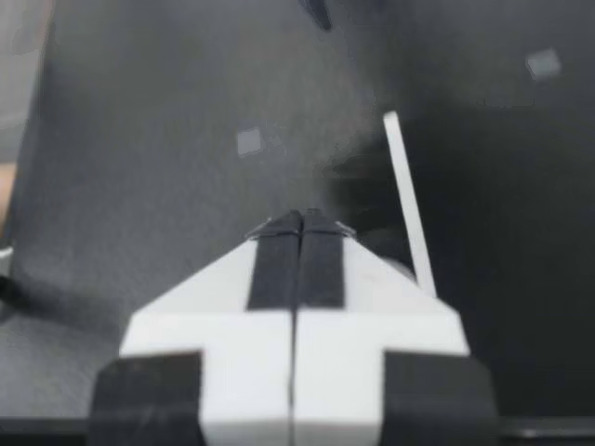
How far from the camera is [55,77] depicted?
1.870 feet

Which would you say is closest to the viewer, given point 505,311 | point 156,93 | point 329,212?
point 505,311

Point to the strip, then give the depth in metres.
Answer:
[410,203], 0.377 metres

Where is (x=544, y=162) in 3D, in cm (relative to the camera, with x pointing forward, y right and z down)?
(36.4, 15.4, -4.3)

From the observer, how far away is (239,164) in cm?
43.8

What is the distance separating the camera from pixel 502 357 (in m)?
0.31

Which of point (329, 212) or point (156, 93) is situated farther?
point (156, 93)

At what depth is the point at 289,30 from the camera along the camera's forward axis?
499mm

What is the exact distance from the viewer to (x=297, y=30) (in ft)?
1.63

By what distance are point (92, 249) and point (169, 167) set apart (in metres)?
0.08

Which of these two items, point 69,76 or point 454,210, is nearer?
point 454,210

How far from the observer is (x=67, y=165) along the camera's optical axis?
1.626ft

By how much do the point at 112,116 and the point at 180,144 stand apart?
85 millimetres

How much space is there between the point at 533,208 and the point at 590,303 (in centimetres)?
6.6

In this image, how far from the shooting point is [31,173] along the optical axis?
0.51 m

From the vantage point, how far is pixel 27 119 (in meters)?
0.55

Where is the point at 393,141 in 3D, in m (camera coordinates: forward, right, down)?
(0.406, 0.068, -0.062)

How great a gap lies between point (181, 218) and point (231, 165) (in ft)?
0.18
